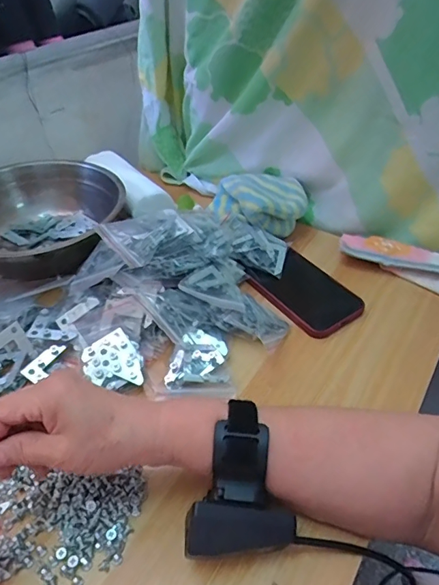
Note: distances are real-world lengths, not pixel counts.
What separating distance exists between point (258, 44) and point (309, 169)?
0.526ft

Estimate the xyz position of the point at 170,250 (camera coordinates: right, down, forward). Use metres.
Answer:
(-0.051, -0.044, 0.466)

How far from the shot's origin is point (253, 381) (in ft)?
1.373

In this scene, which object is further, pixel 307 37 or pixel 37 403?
pixel 307 37

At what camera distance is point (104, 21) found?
2.334ft

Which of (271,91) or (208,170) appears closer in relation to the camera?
(271,91)

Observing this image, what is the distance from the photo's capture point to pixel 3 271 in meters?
0.515

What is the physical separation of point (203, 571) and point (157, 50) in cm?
57.5

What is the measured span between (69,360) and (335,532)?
0.276 metres

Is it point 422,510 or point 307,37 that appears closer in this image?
point 422,510

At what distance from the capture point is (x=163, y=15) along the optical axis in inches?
22.21

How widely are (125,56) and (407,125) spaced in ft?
1.589

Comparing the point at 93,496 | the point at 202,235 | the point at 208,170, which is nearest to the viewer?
the point at 93,496

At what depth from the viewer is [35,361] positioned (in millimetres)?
425

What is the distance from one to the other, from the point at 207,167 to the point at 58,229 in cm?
22.5

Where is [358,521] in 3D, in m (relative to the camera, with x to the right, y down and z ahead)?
(0.092, 0.153, 0.297)

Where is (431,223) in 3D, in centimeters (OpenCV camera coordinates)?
(25.4, -8.3, 53.5)

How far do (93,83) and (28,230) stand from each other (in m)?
0.290

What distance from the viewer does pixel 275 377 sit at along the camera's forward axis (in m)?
0.421

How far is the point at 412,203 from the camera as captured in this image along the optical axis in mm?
529

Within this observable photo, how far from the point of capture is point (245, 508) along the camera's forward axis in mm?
292

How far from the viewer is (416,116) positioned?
471mm

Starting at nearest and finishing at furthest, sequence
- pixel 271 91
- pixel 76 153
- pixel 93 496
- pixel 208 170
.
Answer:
pixel 93 496 → pixel 271 91 → pixel 208 170 → pixel 76 153
